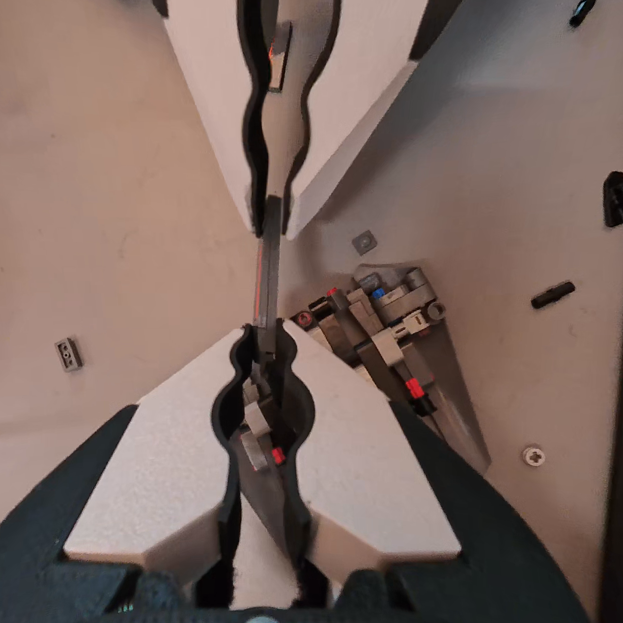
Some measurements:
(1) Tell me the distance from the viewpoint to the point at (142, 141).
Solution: 8.1 inches.
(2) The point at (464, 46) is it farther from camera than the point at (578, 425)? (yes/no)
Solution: Yes.
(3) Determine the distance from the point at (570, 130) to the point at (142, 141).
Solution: 7.8 inches.
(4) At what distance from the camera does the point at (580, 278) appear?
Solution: 7.5 inches.
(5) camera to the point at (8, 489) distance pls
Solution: 7.0 inches.
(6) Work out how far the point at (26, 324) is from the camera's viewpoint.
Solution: 7.6 inches.
